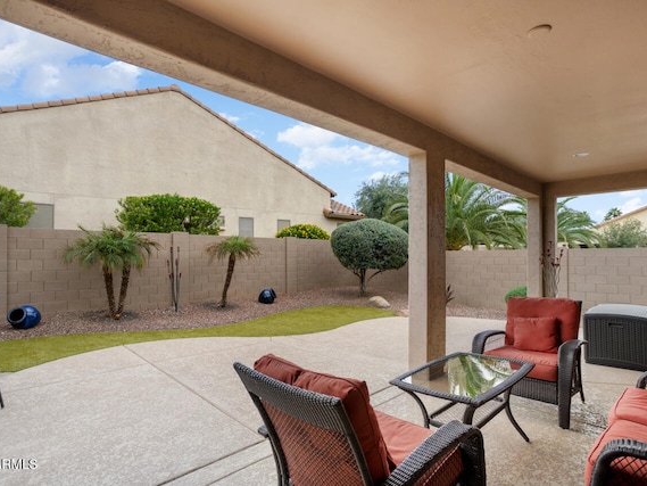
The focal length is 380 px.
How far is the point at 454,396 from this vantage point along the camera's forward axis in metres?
2.45

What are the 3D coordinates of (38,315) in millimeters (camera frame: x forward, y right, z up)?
(6562, -5019, -1280)

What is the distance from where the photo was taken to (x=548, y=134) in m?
4.88

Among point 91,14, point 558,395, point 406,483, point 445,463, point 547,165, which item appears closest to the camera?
point 406,483

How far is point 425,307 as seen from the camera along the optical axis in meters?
4.29

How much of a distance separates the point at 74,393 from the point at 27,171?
9.23 meters

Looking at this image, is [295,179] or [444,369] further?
[295,179]

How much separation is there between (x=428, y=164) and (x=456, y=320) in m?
5.08

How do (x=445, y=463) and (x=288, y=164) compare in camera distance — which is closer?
(x=445, y=463)

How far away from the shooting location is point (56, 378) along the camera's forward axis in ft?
14.1

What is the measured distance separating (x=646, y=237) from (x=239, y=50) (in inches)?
785

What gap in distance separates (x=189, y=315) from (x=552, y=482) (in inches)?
288

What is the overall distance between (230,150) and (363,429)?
14.1 metres

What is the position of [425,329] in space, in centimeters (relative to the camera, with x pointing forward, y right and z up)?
(429, 117, -99)

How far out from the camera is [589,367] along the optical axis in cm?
483

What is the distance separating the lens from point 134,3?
2.18 metres

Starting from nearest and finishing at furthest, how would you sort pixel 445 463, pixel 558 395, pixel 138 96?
pixel 445 463, pixel 558 395, pixel 138 96

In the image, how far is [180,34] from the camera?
2.36 meters

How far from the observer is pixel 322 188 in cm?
1683

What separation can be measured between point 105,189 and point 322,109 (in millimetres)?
10752

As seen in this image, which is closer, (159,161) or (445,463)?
(445,463)

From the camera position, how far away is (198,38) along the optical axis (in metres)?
2.45

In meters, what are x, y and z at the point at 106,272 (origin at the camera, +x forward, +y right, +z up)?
(7.21, -4.19, -0.57)
